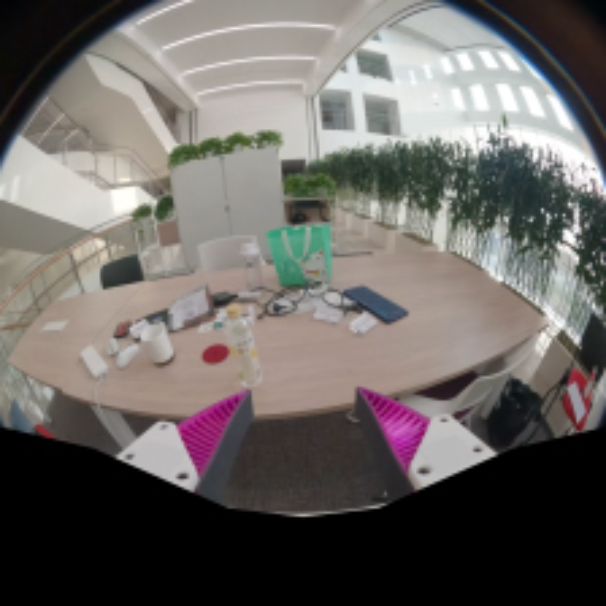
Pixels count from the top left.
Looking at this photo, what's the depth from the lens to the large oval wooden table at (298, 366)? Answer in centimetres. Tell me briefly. 62.6 centimetres.
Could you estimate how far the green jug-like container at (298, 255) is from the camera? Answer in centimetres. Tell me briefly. 100.5 centimetres.
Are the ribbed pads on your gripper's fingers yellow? No, they're magenta.
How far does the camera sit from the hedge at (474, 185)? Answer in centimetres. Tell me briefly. 184.2 centimetres.
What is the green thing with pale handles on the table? It is a green carrier bag.
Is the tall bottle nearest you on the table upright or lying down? The bottle is standing upright.
